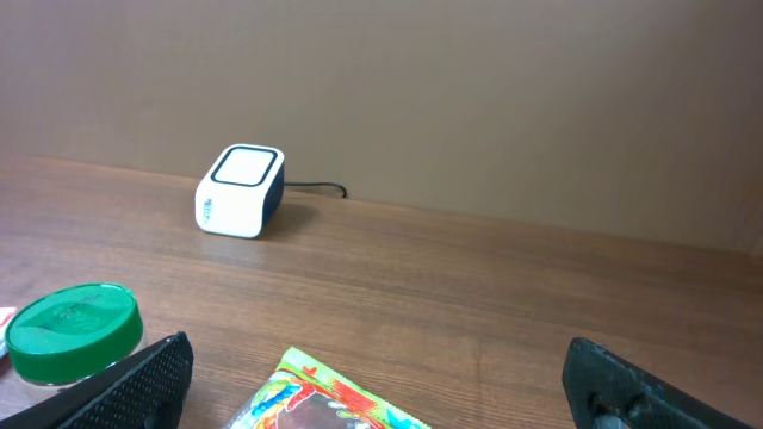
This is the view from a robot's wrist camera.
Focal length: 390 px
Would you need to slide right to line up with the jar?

no

